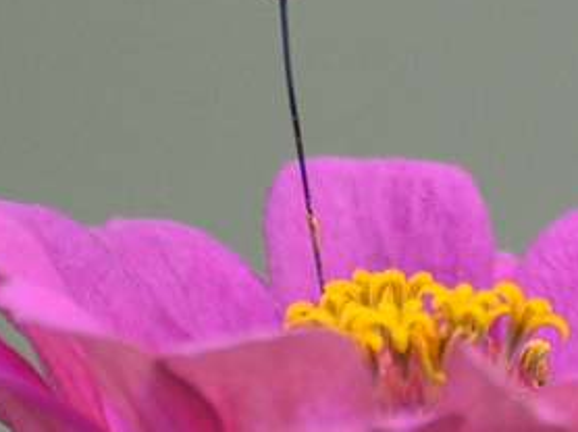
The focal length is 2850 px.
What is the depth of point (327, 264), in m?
0.221
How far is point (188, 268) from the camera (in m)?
0.211
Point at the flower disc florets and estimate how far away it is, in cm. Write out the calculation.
Position in the image: (431, 329)
Edge pixels: (287, 314), (562, 337)
Span in the image = √((562 − 287)² + (337 − 314)²) = 276 px
Real span ≈ 2.0 cm
Distance from the camera = focal length × real span / span in the image = 2850 × 2.0 / 276 = 20.7 cm
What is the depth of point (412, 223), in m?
0.224
